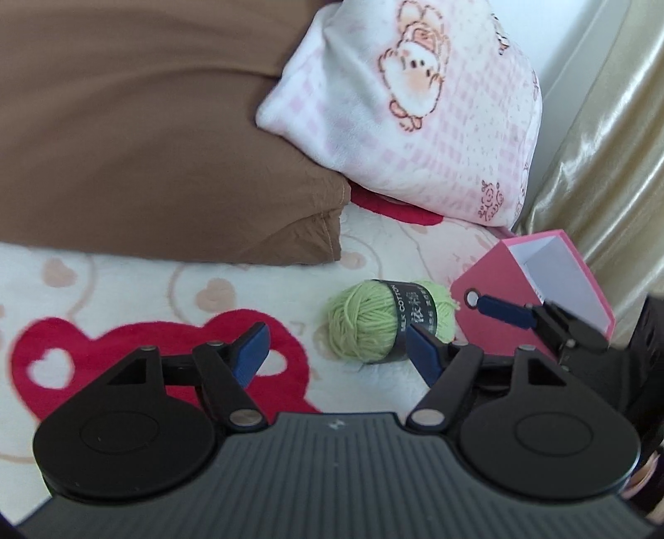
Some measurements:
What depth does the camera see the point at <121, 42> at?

approx. 14.7 centimeters

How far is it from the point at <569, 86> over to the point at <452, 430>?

approx. 116.7 centimeters

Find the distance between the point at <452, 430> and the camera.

approx. 5.7 centimeters

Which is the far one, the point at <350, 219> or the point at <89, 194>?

the point at <350, 219>

